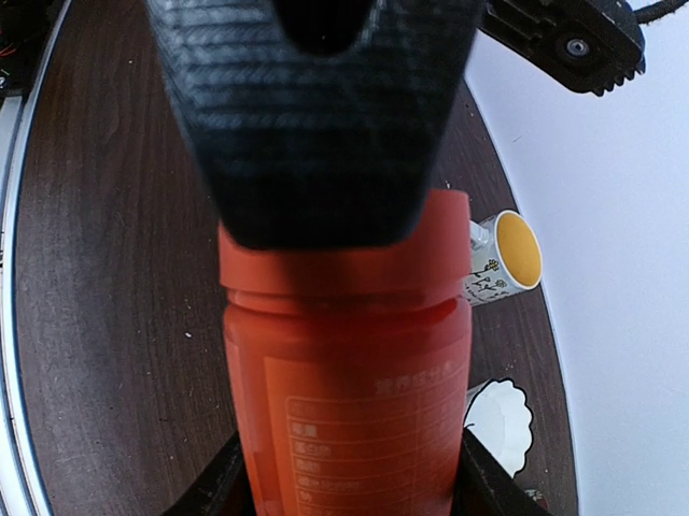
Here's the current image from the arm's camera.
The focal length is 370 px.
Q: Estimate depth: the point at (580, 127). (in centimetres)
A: Approx. 51.1 centimetres.
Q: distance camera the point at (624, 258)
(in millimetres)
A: Approx. 466 millimetres.
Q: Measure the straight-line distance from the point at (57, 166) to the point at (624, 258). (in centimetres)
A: Approx. 74.4 centimetres.
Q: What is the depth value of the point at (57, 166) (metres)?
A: Approx. 0.258 metres.
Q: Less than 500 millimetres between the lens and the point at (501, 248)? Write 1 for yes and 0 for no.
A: 1
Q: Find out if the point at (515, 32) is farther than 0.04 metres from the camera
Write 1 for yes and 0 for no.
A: 1
